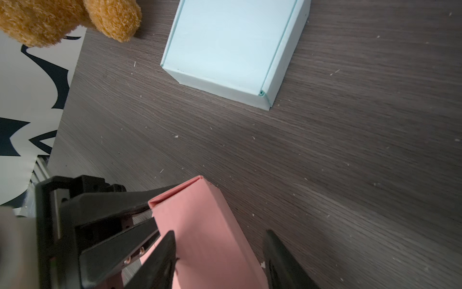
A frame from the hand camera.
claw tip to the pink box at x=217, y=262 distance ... 0.01 m.
